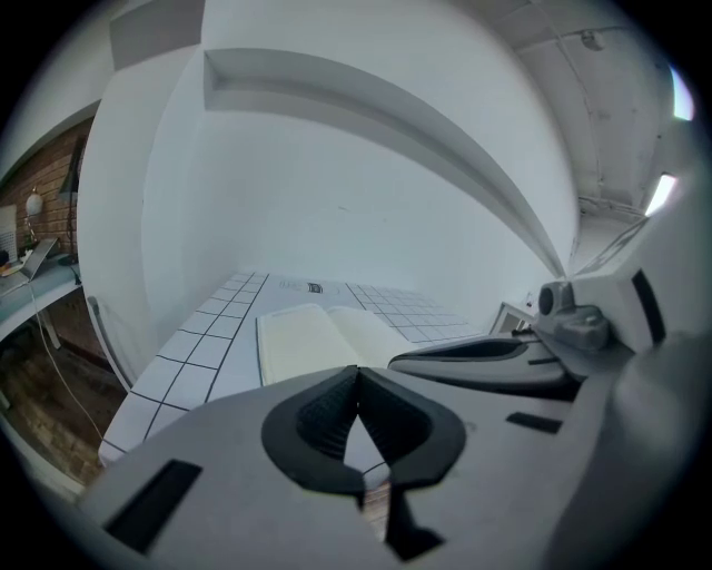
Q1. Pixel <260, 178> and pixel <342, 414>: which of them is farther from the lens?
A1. pixel <260, 178>

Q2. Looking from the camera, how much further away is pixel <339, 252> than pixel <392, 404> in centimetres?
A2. 56.4

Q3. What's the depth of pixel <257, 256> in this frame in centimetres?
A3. 53.8

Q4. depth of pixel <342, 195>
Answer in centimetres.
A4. 56.4

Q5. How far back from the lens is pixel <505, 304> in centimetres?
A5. 122.0

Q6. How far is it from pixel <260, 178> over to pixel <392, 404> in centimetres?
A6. 65.5

